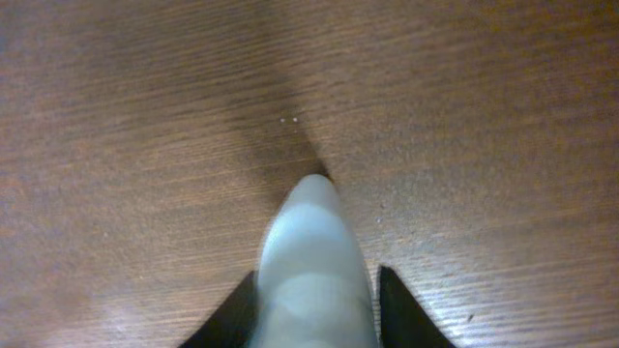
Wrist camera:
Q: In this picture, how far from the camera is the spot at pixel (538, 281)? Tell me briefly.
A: The camera sees the spot at pixel (538, 281) at a depth of 172 mm.
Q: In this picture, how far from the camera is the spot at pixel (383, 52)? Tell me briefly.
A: The camera sees the spot at pixel (383, 52) at a depth of 164 mm.
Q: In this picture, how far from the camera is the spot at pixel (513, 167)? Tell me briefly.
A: The camera sees the spot at pixel (513, 167) at a depth of 166 mm.
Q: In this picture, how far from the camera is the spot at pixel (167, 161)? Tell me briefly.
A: The camera sees the spot at pixel (167, 161) at a depth of 178 mm.
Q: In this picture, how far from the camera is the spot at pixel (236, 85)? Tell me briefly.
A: The camera sees the spot at pixel (236, 85) at a depth of 171 mm.
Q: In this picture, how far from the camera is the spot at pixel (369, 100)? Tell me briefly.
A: The camera sees the spot at pixel (369, 100) at a depth of 167 mm.
